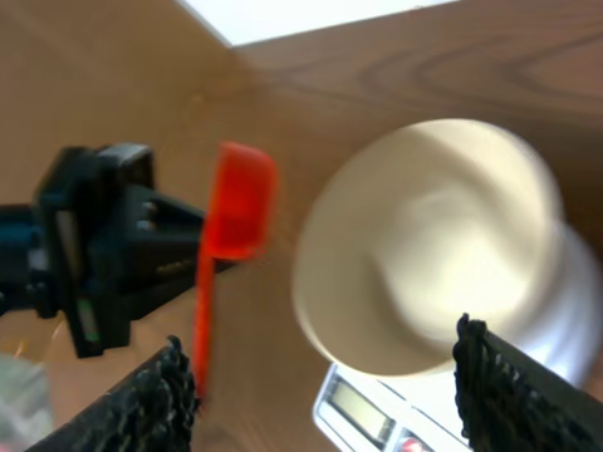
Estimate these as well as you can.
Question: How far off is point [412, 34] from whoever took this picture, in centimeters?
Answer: 49

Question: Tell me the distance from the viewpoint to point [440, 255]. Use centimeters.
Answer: 29

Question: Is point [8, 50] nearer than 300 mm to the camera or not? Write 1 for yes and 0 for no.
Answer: 0

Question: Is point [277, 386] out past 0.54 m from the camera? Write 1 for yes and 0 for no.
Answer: 0

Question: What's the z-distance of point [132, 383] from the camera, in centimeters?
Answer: 8

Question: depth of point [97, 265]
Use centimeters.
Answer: 19

